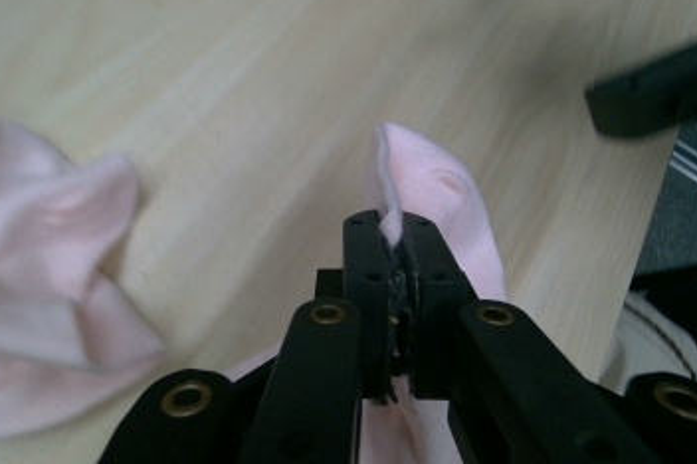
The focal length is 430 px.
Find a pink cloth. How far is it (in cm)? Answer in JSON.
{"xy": [44, 342], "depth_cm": 10.7}
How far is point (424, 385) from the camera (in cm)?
8.0
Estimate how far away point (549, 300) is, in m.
0.17
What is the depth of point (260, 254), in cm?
16.1
